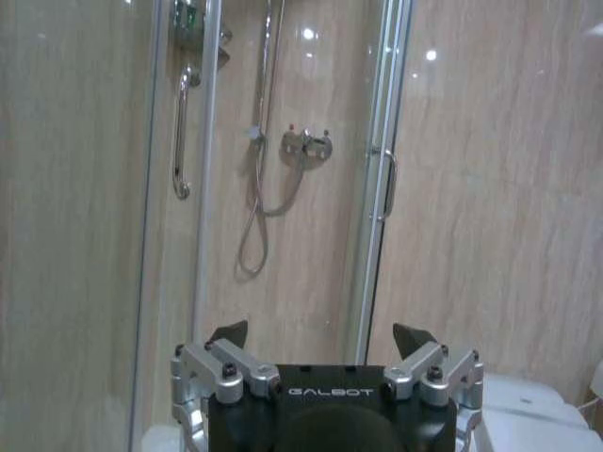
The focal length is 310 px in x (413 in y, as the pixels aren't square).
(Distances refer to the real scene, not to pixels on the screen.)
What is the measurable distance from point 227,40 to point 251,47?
0.093m

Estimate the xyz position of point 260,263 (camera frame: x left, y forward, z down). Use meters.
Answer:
(0.194, 1.267, 0.113)

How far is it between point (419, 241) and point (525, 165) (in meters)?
0.479

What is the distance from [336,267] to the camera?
126.6cm

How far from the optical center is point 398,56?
830 mm

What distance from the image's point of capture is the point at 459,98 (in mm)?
1232

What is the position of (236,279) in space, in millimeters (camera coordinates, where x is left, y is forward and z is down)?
(292, 1270, 164)

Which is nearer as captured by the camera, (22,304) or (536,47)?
(22,304)

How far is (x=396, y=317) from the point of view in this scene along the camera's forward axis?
127.1 centimetres

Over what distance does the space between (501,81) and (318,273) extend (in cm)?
92.8

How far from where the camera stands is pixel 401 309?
1.273 m

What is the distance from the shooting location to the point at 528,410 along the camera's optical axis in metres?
1.022

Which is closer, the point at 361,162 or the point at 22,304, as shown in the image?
the point at 22,304

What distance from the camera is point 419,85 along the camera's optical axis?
123.2 cm

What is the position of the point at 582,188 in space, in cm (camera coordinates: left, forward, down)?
(-110.8, 124.1, -11.2)

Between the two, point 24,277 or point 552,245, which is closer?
point 24,277

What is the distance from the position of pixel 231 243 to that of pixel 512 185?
1157 mm

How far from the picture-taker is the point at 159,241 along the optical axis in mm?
1247

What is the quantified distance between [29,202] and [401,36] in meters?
0.892

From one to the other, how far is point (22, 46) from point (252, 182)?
75.5cm

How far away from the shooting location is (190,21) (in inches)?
44.27
